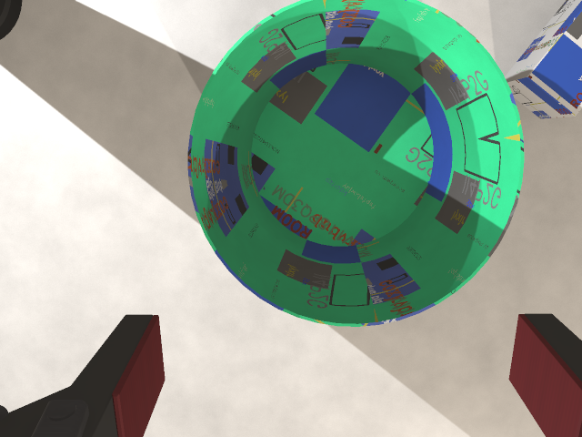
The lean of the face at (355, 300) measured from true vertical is 8 degrees.
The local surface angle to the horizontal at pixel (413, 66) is 79 degrees.
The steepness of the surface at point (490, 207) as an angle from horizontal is 82 degrees.
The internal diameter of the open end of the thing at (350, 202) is 0.214 m.
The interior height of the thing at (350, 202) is 0.140 m.
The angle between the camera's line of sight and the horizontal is 80 degrees.
